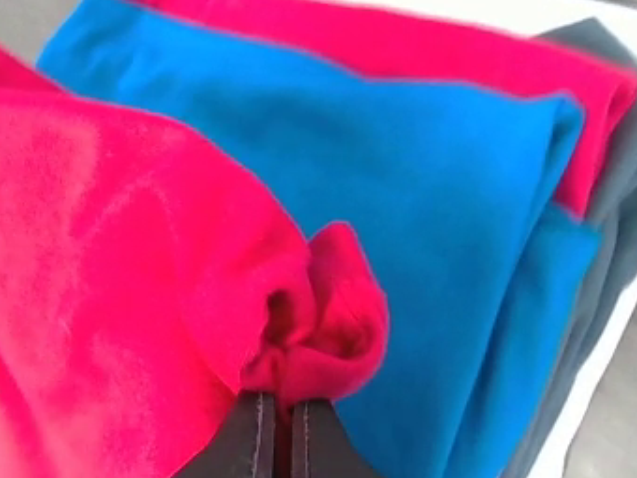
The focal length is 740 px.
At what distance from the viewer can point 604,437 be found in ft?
0.872

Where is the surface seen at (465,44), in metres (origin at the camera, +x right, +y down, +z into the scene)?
(0.047, -0.062, 0.242)

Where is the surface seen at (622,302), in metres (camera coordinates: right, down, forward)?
(0.101, 0.021, 0.244)

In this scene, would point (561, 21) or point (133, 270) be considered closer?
point (133, 270)

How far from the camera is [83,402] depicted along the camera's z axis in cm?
14.6

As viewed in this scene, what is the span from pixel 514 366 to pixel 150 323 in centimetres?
10.5

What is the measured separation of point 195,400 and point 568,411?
15.7 centimetres

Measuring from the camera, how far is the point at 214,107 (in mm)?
266

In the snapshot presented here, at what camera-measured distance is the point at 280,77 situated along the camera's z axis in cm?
26.0

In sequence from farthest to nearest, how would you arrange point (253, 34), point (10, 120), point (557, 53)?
point (253, 34)
point (557, 53)
point (10, 120)

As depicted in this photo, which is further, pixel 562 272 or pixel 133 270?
pixel 562 272

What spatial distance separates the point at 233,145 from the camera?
0.260 metres

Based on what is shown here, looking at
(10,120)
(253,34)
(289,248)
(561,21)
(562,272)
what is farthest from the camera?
(253,34)

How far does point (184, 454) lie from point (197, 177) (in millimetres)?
54

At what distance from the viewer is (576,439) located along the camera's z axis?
10.64 inches

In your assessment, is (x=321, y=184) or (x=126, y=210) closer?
(x=126, y=210)

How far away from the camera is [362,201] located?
23.1 centimetres

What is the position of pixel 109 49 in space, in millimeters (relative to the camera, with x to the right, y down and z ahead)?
(-80, -72, 286)

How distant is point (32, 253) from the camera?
156 millimetres

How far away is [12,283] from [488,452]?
133mm

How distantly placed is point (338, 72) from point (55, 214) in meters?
0.128

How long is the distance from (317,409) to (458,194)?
0.105m

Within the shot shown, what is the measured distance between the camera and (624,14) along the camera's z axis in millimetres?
247
